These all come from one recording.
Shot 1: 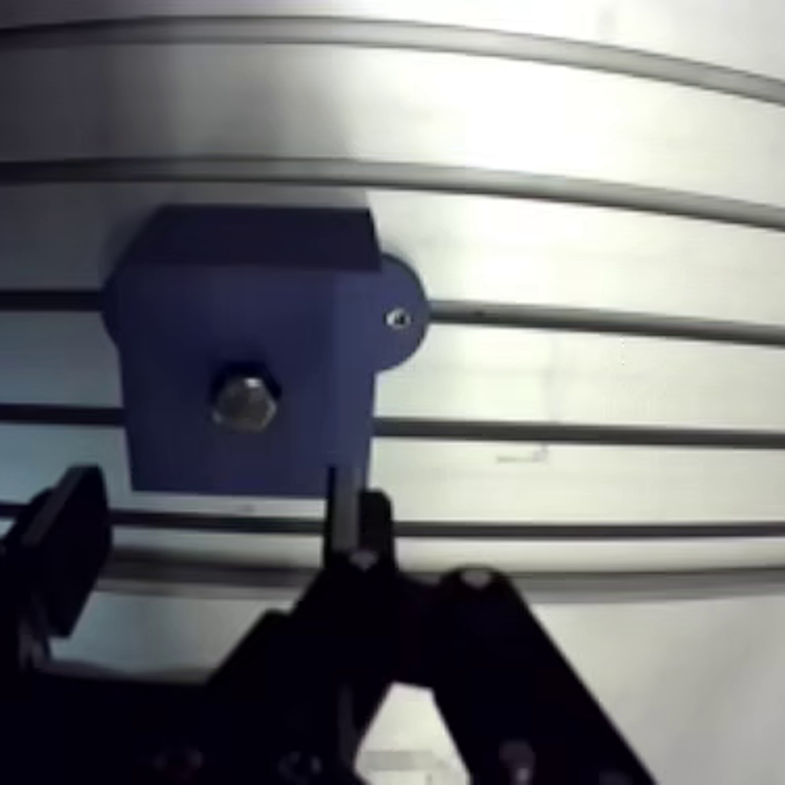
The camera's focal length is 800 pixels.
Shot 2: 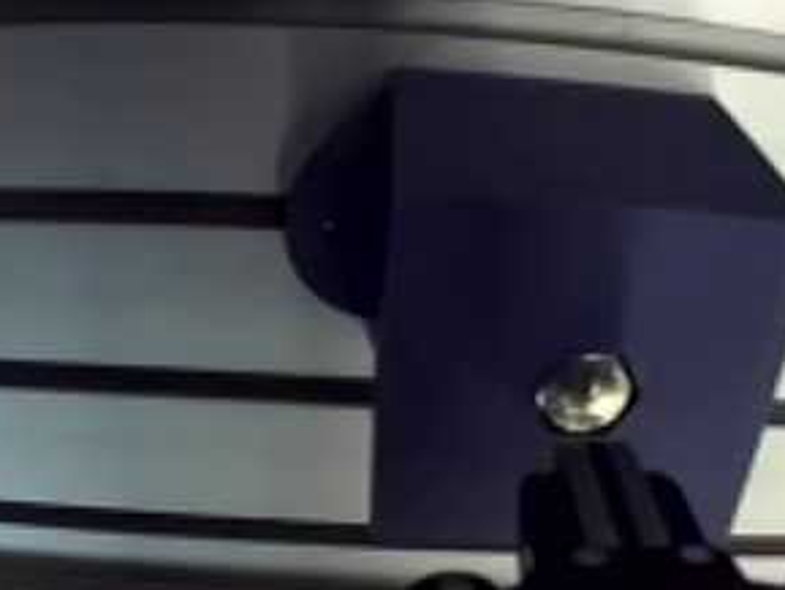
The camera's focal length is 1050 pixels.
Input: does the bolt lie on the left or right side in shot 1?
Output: left
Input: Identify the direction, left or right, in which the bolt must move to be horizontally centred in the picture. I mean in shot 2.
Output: left
